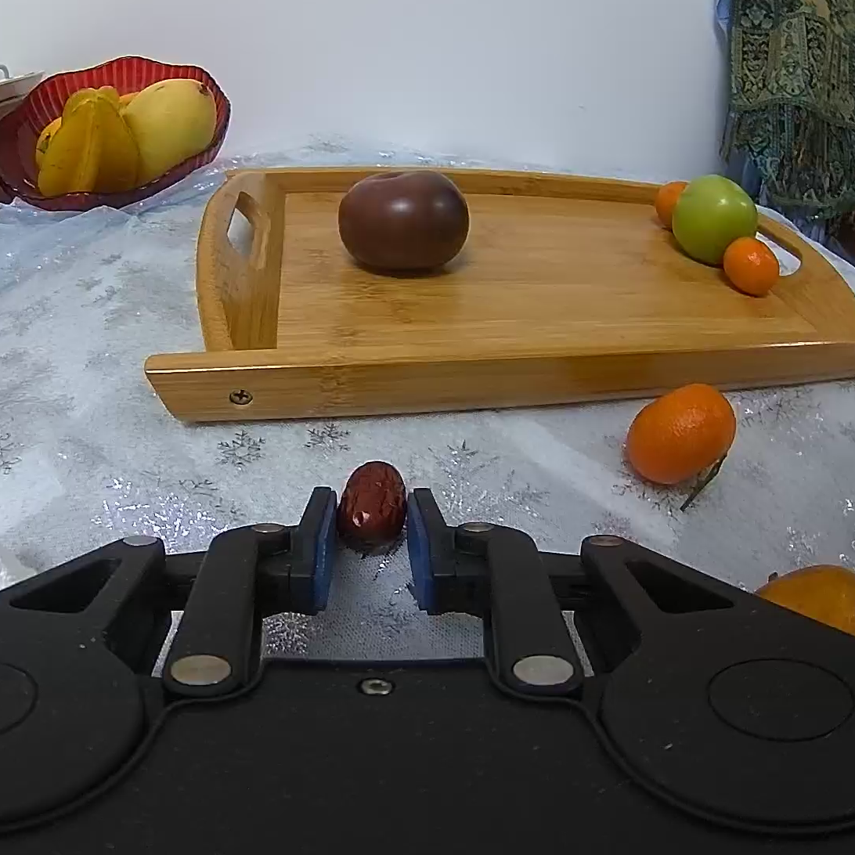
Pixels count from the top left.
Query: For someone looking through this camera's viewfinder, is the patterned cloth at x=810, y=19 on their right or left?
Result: right
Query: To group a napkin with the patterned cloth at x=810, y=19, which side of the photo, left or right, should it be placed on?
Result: right
